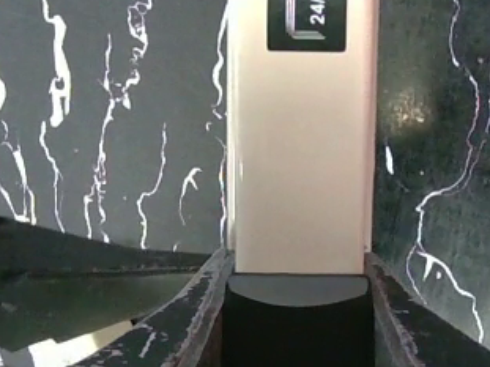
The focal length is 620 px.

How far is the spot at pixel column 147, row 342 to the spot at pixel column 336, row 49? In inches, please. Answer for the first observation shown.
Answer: 2.5 inches
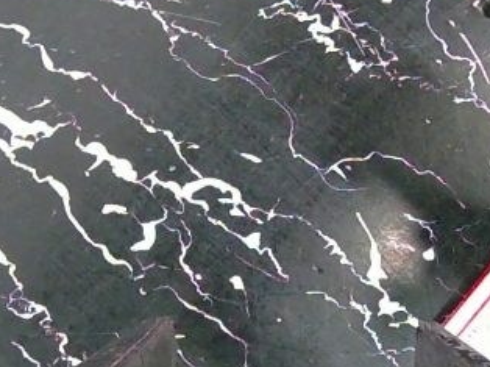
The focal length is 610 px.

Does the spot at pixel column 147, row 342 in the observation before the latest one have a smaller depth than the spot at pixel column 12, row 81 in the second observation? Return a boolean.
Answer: true
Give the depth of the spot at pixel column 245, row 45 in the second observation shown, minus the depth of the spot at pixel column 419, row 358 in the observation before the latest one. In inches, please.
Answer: 8.8 inches
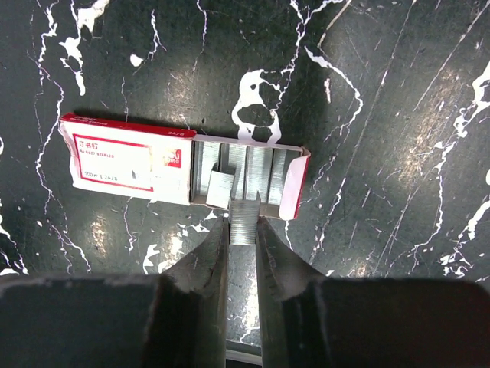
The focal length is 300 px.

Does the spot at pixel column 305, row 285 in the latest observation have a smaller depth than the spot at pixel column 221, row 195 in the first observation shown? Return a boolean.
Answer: true
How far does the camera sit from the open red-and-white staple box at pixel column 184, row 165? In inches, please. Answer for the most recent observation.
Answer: 6.0 inches
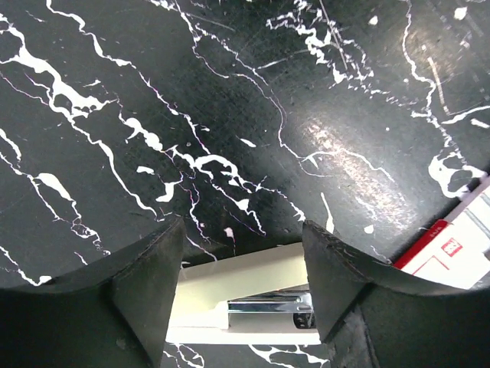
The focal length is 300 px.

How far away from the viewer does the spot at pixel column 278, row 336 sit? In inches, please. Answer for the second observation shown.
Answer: 10.9 inches
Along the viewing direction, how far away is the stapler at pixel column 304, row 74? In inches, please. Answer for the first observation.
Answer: 4.7 inches
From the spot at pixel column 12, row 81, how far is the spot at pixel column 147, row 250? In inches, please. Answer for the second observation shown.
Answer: 4.2 inches
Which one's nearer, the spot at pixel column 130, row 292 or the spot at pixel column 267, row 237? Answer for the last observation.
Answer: the spot at pixel column 130, row 292
